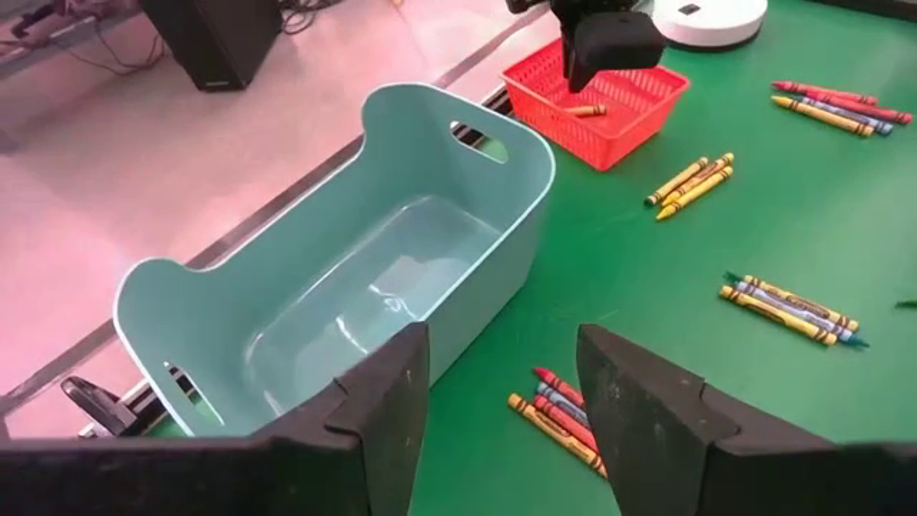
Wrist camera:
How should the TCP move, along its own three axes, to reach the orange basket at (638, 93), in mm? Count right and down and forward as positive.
(170, -56, 413)
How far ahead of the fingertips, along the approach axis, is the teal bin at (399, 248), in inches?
12.2
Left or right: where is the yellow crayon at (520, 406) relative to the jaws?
right
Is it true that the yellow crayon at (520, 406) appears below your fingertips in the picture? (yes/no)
yes
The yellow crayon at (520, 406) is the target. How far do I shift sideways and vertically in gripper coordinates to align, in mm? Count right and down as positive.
(31, 154)
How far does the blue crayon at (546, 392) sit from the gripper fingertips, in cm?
24.2
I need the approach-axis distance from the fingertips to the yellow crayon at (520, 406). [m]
0.180
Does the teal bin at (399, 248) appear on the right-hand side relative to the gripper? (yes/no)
no
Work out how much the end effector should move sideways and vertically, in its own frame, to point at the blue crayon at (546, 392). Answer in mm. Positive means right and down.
(50, 146)
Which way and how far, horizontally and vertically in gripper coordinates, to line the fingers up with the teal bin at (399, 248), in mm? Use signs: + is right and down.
(-70, 79)
